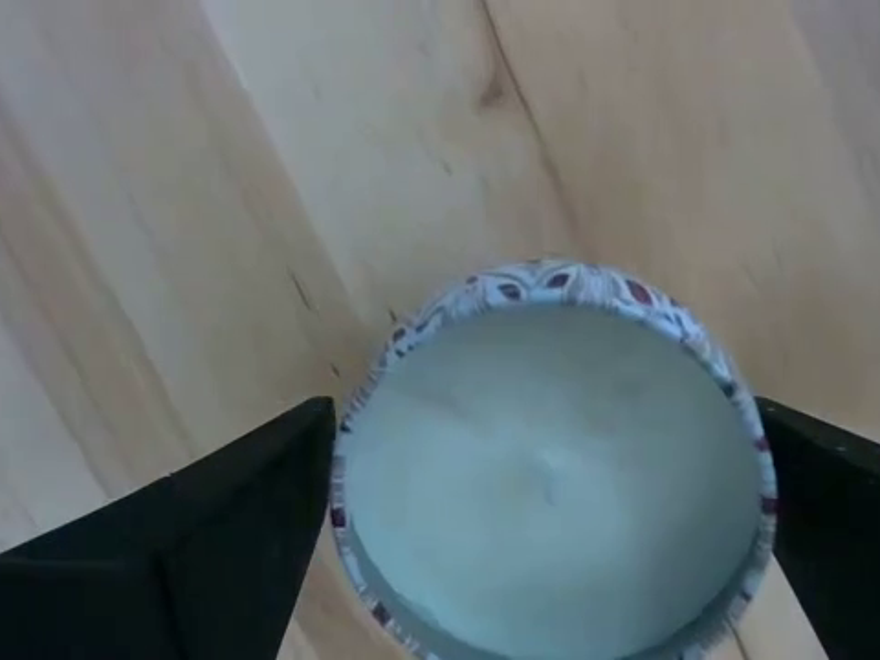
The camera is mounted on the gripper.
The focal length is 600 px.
Give the distance from the end effector fingertips to the candle bowl near x=552, y=486.
[A] 26 mm
[B] 44 mm
[A] 26 mm
